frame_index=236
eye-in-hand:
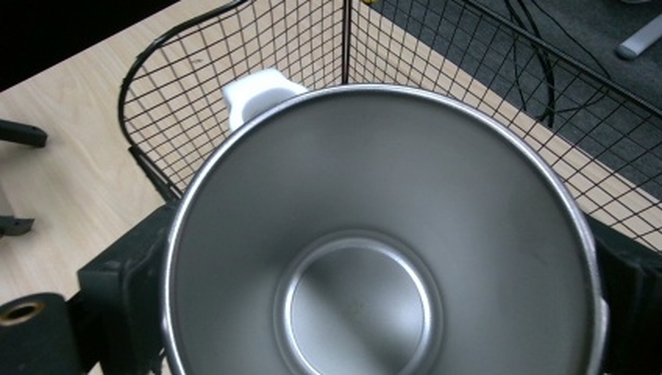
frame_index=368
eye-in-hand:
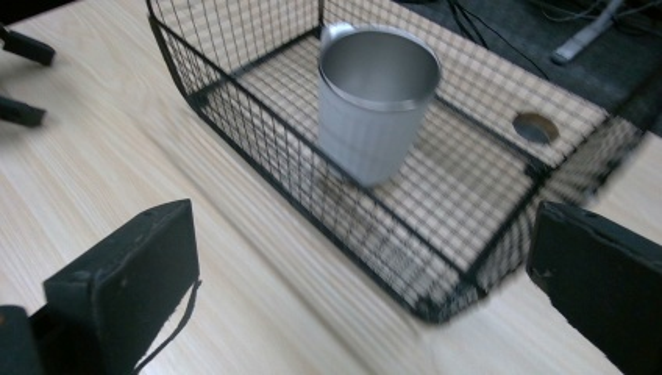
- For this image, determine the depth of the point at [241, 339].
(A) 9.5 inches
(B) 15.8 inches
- A
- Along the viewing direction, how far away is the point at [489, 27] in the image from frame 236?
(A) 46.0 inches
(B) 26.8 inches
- A
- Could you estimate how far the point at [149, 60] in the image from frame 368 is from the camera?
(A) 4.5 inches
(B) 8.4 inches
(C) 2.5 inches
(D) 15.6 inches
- D
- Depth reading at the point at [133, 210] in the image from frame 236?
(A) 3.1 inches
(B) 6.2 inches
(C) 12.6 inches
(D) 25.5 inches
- C
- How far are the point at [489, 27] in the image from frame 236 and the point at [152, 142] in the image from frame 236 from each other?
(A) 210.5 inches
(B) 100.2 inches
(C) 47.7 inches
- C
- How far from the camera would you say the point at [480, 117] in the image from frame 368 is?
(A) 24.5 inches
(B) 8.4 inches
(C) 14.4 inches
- C
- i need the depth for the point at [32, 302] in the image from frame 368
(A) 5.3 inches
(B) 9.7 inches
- B
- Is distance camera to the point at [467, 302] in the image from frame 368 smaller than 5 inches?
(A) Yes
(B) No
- B
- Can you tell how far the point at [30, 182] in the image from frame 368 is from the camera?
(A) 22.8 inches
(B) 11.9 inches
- B
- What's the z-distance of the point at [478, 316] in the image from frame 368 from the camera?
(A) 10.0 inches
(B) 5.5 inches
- A
